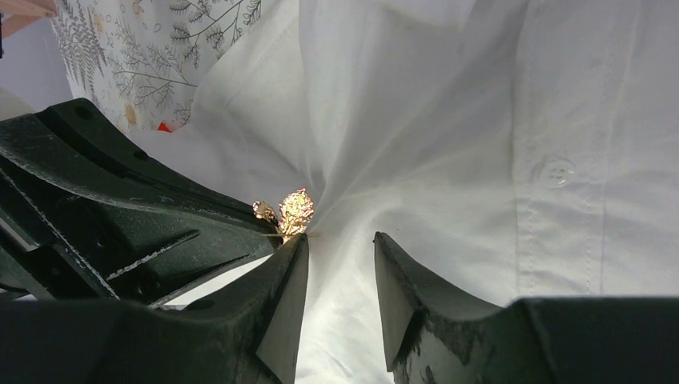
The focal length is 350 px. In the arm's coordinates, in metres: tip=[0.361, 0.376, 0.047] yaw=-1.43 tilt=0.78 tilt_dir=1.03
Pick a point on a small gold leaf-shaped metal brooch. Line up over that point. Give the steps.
Small gold leaf-shaped metal brooch: pixel (295, 207)
Spot straight below the gripper: (382, 211)
Gap right in the picture ≈ -0.023 m
Gap up in the picture ≈ 0.009 m
Picture right, in the arm's axes = (cos(yaw), sin(yaw)) = (cos(-1.43), sin(-1.43)) = (0.140, -0.990)
Picture up, in the arm's axes = (-sin(yaw), cos(yaw)) = (0.990, 0.140)
Move = gap right · picture right + gap up · picture up = -0.023 · (0.140, -0.990) + 0.009 · (0.990, 0.140) = (0.006, 0.024) m
Goal = tip + move = (0.361, 0.376) + (0.006, 0.024) = (0.367, 0.400) m
Length of the move = √(0.006² + 0.024²) = 0.025 m
Lined up before the move (within 0.02 m)? 0.025 ≥ 0.02, so no
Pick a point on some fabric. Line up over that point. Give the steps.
Fabric: pixel (470, 131)
Spot straight below the gripper: (382, 211)
Gap right in the picture ≈ 0.037 m
Gap up in the picture ≈ 0.045 m
Picture right, in the arm's axes = (cos(yaw), sin(yaw)) = (cos(-1.43), sin(-1.43)) = (0.140, -0.990)
Picture up, in the arm's axes = (-sin(yaw), cos(yaw)) = (0.990, 0.140)
Move = gap right · picture right + gap up · picture up = 0.037 · (0.140, -0.990) + 0.045 · (0.990, 0.140) = (0.050, -0.030) m
Goal = tip + move = (0.361, 0.376) + (0.050, -0.030) = (0.411, 0.346) m
Length of the move = √(0.050² + (-0.030)²) = 0.058 m
Lined up before the move (within 0.02 m)? 0.058 ≥ 0.02, so no
